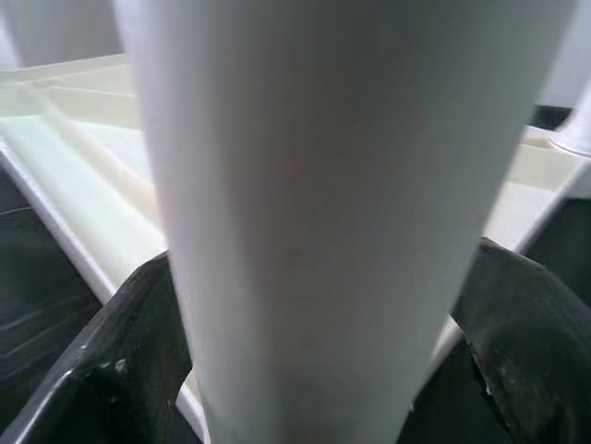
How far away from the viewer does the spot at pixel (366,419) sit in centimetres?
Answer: 6.7 centimeters
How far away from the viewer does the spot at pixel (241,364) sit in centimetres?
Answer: 6.2 centimeters
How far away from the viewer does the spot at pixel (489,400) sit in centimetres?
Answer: 7.1 centimeters
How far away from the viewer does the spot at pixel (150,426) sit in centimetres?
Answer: 6.2 centimeters
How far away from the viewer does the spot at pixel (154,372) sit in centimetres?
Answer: 6.3 centimeters
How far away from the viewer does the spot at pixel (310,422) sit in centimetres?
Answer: 6.1 centimeters
